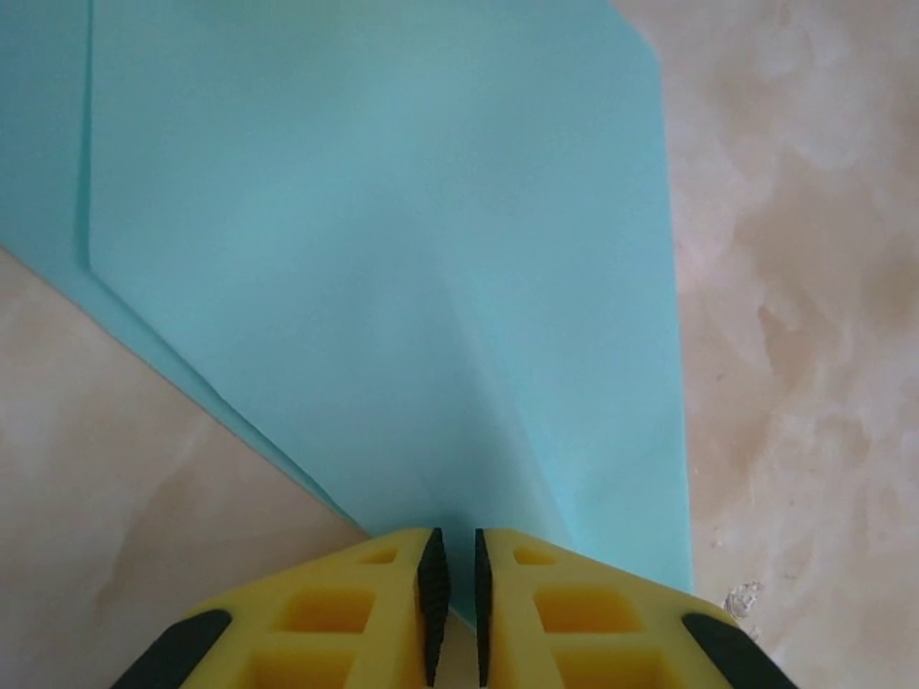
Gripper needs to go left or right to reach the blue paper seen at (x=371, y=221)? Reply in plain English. The blue paper seen at (x=371, y=221)? left.
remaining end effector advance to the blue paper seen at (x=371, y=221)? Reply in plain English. Still 23 millimeters.
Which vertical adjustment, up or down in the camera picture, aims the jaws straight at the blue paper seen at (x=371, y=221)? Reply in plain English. Go up to aim at the blue paper seen at (x=371, y=221).
